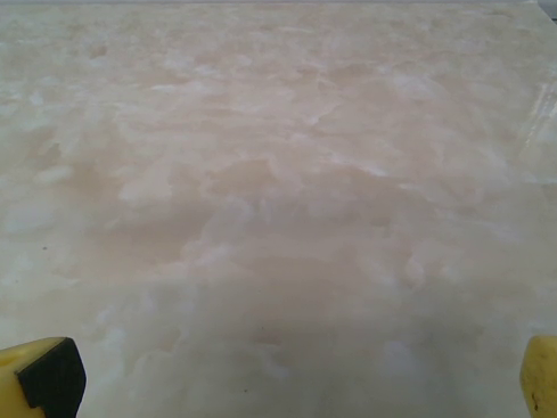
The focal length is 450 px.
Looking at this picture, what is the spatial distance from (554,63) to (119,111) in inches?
12.29

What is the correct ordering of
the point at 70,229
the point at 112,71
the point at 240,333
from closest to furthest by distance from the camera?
1. the point at 240,333
2. the point at 70,229
3. the point at 112,71

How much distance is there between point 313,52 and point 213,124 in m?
0.108

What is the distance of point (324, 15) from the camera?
1.218 feet

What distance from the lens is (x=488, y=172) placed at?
24.3 cm

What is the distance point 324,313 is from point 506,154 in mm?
150

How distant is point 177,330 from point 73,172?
4.64 inches

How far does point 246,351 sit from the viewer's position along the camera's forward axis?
7.10 inches

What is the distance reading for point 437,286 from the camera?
197 millimetres

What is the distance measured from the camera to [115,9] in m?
0.382

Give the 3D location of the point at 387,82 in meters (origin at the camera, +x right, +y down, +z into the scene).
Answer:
(0.076, -0.088, 0.304)

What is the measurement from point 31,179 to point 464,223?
0.229 m

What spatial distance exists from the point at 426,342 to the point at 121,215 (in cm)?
15.5

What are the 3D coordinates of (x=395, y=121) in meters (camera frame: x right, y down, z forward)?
(0.073, -0.055, 0.275)

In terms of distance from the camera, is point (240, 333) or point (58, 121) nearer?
point (240, 333)

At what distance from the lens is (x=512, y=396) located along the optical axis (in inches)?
6.50

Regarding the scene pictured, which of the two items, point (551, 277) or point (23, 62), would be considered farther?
point (23, 62)

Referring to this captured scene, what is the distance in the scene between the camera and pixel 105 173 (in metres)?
0.249

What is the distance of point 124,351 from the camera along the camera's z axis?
7.15 inches

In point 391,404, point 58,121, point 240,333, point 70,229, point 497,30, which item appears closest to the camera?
point 391,404

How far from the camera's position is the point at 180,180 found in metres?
0.244

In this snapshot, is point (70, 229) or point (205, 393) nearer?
point (205, 393)

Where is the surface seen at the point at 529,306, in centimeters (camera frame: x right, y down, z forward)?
(10.8, 4.2, 18.9)
